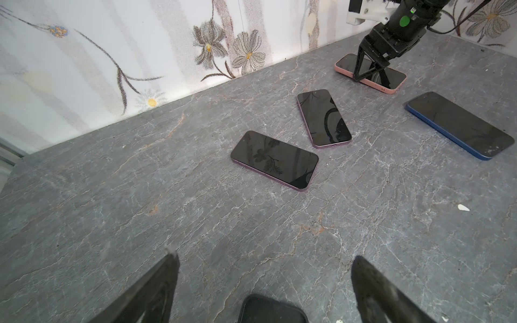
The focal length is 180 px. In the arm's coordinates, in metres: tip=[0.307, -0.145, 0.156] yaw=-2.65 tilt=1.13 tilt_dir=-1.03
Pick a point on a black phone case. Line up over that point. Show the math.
Black phone case: at (272, 310)
Spot straight below the gripper: (276, 289)
Offset right in the picture ≈ -0.005 m
Offset up in the picture ≈ -0.019 m
Picture right, in the arm's axes = (cos(yaw), sin(yaw)) = (cos(-2.65), sin(-2.65)) = (-0.882, -0.472)
Picture up, in the arm's axes = (-sin(yaw), cos(yaw)) = (0.472, -0.882)
Move = offset right × picture right + offset up × picture up = -0.005 × (-0.882, -0.472) + (-0.019) × (0.472, -0.882) = (-0.005, 0.019) m
Target = tip + move = (0.307, -0.145) + (-0.005, 0.019) = (0.302, -0.126) m
Distance to move = √((-0.005)² + 0.019²) = 0.01965 m
Already lined up (within 0.02 m)? 0.01965 < 0.02, so yes
